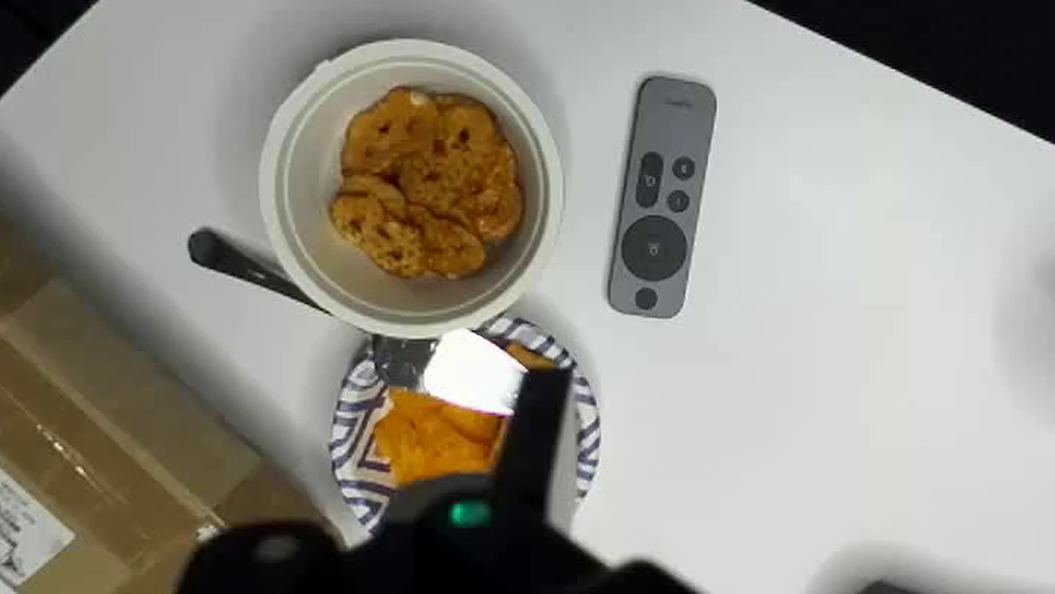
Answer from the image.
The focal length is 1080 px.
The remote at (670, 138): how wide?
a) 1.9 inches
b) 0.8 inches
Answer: a
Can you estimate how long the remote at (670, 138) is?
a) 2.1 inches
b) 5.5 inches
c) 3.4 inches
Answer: b
